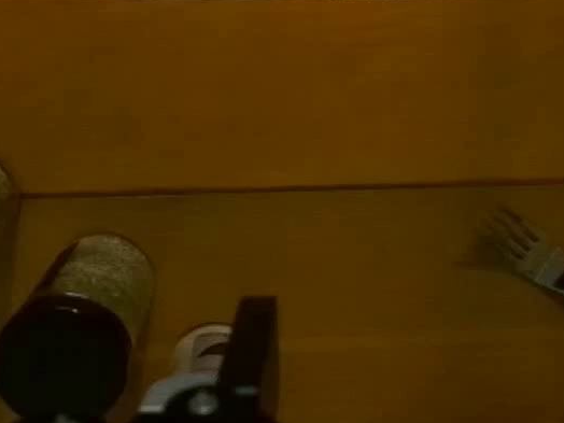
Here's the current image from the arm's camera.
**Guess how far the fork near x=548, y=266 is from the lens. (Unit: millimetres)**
358 mm

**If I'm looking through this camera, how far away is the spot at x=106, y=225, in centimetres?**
34.9 cm

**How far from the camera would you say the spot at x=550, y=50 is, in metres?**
0.334 m

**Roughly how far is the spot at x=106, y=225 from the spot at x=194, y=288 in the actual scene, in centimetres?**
4.8 cm

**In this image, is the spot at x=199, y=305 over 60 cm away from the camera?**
No

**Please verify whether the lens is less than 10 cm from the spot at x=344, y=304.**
No

